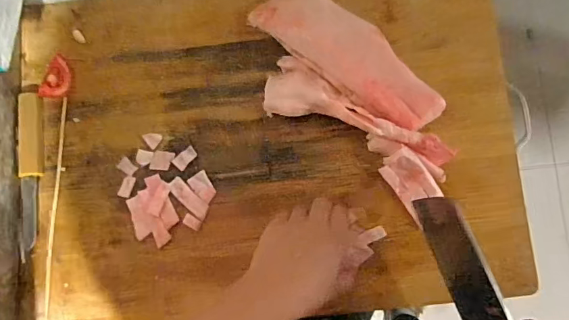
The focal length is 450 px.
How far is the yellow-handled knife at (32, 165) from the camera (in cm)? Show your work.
Edge pixels: (31, 91), (30, 253)
True size across the view ≈ 18.5 cm
Size in the image = √((31 - 30)² + (253 - 91)²) = 162 px
Depth = focal length × true size / size in the image = 450 × 18.5 / 162 = 51.4 cm
